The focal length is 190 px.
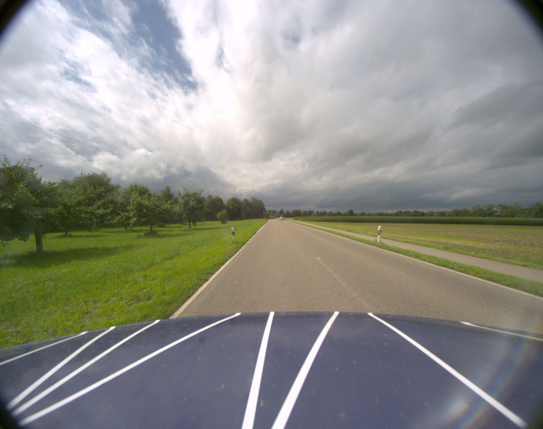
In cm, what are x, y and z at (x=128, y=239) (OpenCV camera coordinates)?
(-1354, 217, 1794)

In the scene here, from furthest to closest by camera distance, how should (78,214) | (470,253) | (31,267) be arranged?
(78,214) → (470,253) → (31,267)

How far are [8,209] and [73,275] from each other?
662cm

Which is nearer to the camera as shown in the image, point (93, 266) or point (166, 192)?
point (93, 266)

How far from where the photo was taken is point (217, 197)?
79.1 m

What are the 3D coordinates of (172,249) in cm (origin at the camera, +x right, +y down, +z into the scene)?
(-543, 179, 1031)

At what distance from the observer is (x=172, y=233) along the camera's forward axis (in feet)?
82.5

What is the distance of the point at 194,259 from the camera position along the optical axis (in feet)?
25.1

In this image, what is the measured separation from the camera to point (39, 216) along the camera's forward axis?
29.3 ft

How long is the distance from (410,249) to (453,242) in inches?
397

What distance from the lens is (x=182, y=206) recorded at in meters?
28.3

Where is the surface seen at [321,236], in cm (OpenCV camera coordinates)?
(367, 152, 1435)

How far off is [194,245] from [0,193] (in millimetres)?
9434

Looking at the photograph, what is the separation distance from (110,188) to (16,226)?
38780mm

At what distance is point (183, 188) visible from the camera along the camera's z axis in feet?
101

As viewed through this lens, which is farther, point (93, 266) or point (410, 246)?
point (410, 246)

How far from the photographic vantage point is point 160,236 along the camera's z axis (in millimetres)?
20459

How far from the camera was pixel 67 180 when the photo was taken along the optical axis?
38544mm

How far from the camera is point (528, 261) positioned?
9.79 m

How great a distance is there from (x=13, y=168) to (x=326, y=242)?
16.8 m

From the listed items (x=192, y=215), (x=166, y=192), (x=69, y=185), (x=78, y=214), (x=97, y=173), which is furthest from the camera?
(x=166, y=192)

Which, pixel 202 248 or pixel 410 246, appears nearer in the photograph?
pixel 202 248

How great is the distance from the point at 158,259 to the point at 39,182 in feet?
26.1
